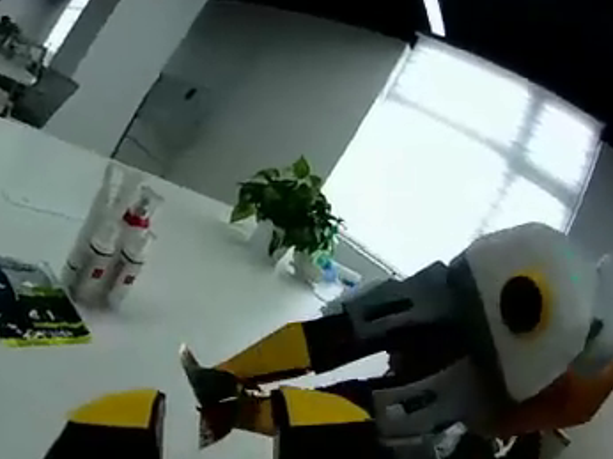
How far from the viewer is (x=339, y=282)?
1776mm

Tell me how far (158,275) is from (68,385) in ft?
1.25

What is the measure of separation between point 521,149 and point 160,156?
126.85 inches

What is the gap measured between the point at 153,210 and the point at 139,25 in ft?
9.16

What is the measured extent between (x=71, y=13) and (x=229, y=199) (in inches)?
175.22

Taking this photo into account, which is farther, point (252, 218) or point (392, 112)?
point (392, 112)

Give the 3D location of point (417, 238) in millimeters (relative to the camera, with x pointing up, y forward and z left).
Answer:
(-64, 2584, -793)

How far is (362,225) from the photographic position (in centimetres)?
274.8

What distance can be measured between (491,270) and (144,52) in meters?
3.22

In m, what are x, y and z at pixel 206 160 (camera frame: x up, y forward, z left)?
(0.628, 3.253, 0.893)

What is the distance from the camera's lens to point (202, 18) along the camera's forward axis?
3683 millimetres

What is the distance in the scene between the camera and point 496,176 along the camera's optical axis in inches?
95.64

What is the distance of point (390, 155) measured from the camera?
2755 millimetres

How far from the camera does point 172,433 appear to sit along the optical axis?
13.08 inches

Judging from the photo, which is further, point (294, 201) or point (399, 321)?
point (294, 201)

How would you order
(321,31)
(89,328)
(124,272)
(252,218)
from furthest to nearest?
(321,31) > (252,218) > (124,272) > (89,328)

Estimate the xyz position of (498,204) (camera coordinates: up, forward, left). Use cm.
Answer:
(16.1, 239.6, -137.6)

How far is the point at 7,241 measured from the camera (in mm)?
406

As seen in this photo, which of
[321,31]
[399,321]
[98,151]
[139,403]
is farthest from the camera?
[321,31]

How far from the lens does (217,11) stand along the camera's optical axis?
11.924ft

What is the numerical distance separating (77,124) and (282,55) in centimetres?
193.6

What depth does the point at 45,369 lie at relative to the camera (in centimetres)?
28.3

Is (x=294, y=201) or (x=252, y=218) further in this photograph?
(x=252, y=218)
